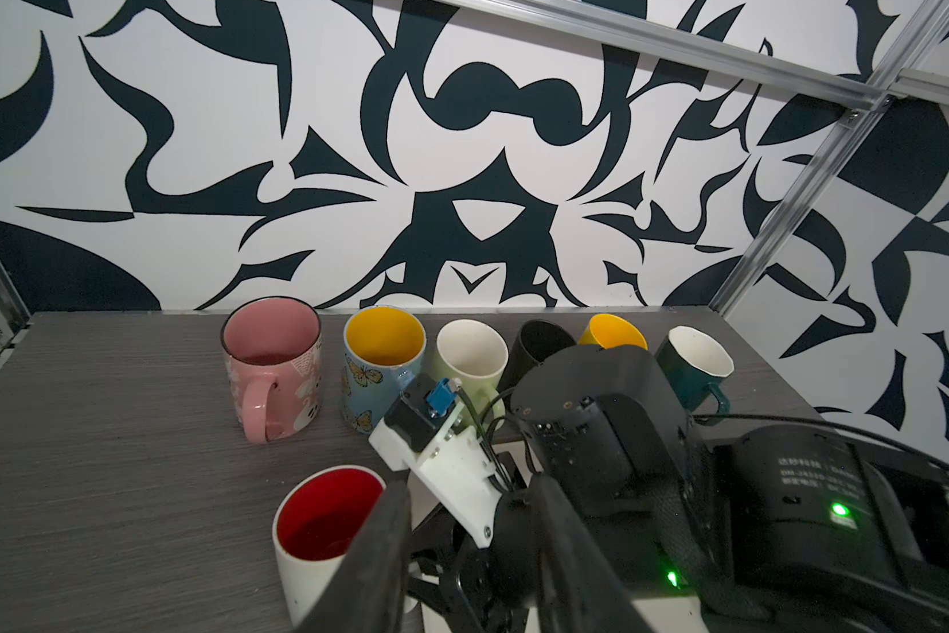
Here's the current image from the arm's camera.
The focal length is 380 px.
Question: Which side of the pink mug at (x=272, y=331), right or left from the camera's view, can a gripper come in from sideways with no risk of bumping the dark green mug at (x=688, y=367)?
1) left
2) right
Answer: 1

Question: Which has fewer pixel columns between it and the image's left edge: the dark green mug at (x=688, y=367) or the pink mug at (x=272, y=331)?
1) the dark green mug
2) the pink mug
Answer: 2

